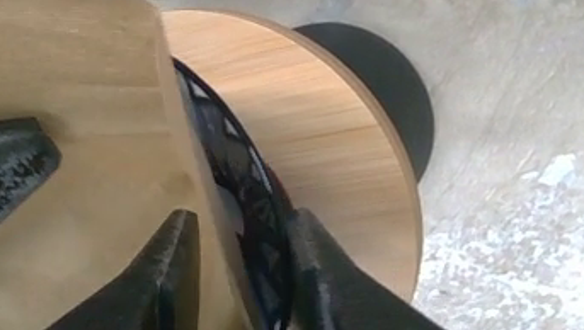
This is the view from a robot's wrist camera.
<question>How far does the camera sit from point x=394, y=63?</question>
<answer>12.5in</answer>
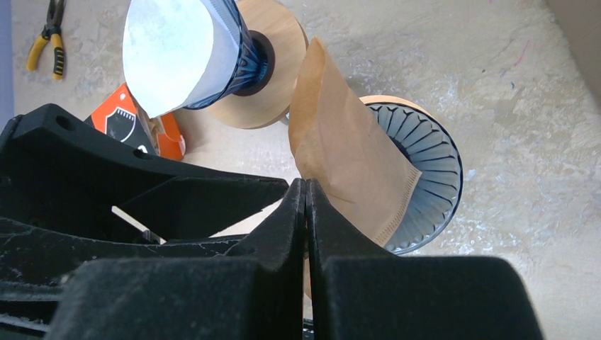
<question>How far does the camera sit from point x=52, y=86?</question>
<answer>23.6in</answer>
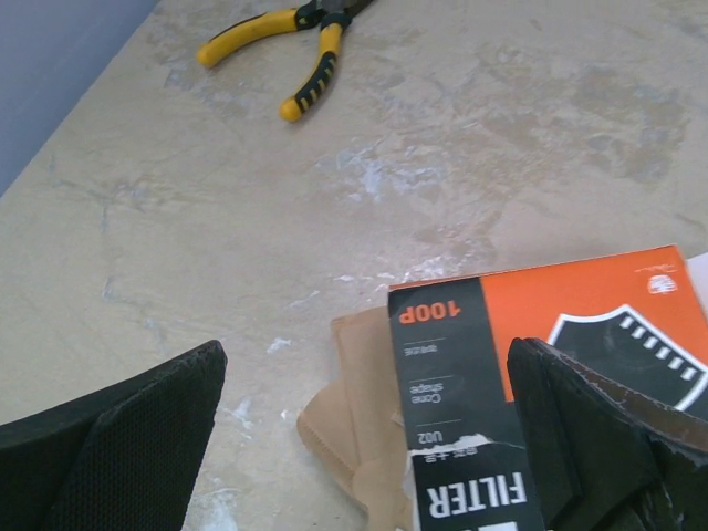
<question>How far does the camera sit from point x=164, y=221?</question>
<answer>11.8in</answer>
